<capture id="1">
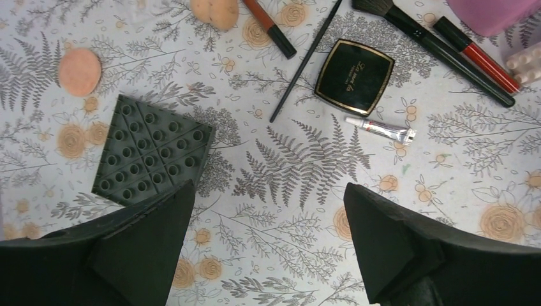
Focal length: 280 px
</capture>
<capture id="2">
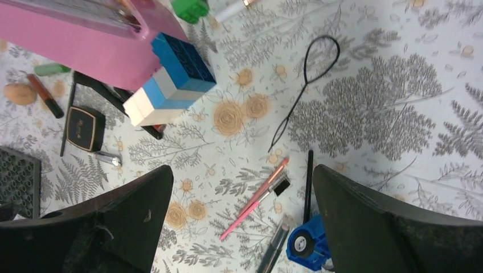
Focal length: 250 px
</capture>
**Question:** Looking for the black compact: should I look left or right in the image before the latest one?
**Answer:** right

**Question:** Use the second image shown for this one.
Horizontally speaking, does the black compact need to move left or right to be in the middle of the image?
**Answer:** right

